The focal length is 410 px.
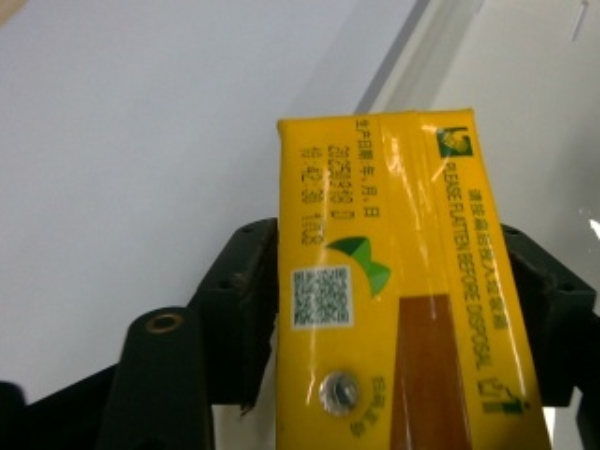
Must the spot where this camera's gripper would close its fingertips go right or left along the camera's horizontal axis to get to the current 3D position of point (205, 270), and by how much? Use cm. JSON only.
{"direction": "left", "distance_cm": 6.3}

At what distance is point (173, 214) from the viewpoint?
0.667ft

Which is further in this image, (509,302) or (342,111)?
(342,111)

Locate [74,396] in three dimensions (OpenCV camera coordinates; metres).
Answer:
(-0.036, 0.027, 0.068)

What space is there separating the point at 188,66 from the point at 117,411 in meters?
0.22

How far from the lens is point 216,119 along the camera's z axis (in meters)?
0.22

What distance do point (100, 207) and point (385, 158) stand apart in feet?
0.53

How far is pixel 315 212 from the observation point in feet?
0.28

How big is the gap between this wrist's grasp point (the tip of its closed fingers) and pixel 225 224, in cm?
10.3

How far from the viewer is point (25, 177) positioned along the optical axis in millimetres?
220

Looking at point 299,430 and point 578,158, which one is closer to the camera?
point 299,430

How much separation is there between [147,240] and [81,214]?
0.124 ft

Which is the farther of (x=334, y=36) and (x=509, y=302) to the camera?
(x=334, y=36)

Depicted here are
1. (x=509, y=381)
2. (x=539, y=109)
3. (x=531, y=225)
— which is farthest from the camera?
(x=539, y=109)

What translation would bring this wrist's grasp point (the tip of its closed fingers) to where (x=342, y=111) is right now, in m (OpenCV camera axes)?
(0.002, -0.068, 0.102)

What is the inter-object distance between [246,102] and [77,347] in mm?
142

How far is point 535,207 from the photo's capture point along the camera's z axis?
18.2cm

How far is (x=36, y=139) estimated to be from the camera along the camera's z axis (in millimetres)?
228

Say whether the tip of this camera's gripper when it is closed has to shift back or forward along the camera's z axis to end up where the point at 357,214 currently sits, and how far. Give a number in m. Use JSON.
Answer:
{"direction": "back", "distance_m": 0.018}

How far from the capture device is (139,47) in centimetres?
24.6

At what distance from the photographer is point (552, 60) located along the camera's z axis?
0.692ft

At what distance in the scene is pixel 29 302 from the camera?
0.19m

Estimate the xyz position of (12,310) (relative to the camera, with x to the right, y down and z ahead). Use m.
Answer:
(-0.128, 0.038, 0.194)

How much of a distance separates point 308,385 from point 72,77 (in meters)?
0.24

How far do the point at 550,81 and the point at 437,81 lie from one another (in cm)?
6.1

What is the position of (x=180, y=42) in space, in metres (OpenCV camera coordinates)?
(-0.069, -0.107, 0.245)

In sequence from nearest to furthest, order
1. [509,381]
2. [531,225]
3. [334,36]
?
[509,381] → [531,225] → [334,36]
